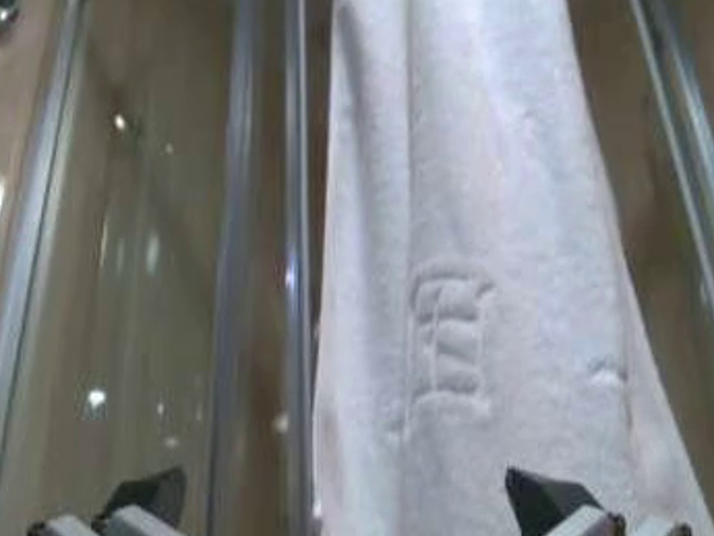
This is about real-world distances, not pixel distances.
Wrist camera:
From the spot at pixel (294, 98) to the spot at pixel (106, 85) it is 485 millimetres.
The estimated depth of the spot at pixel (106, 85) from the camera is 1108 millimetres.
From the camera's viewpoint, the closer of the spot at pixel (644, 454) and the spot at pixel (313, 81) is the spot at pixel (644, 454).
Seen from the camera, the spot at pixel (294, 98) lies at a depth of 781 millimetres.
Looking at the spot at pixel (379, 311) and the spot at pixel (404, 462), what sits nearer the lens is the spot at pixel (404, 462).
